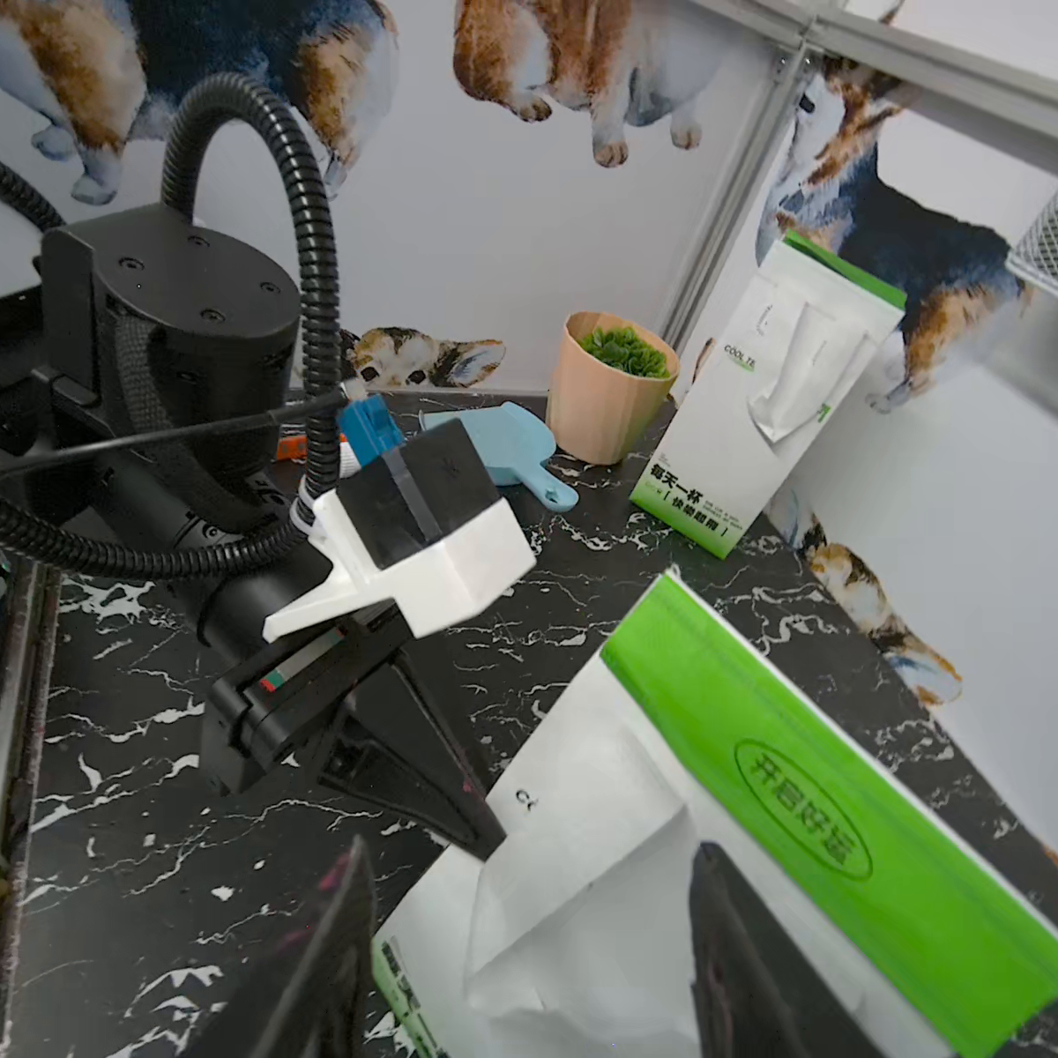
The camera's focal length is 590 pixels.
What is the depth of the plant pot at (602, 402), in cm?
62.7
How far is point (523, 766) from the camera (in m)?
0.199
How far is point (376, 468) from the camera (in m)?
0.152
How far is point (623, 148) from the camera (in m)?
0.672
